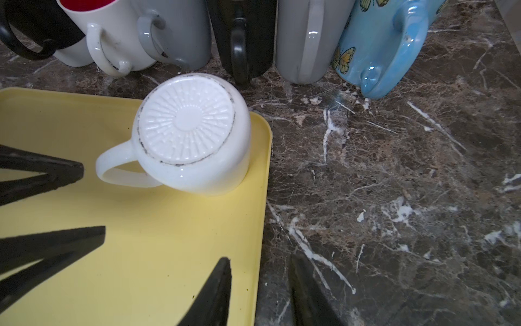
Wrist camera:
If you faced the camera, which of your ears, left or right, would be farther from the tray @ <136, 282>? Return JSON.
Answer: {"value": "left"}
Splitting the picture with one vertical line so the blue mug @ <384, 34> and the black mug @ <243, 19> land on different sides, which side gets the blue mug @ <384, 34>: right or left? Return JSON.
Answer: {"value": "right"}
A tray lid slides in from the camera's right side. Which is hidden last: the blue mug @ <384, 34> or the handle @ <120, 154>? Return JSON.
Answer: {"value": "the handle"}
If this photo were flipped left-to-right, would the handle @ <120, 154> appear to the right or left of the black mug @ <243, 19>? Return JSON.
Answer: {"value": "right"}
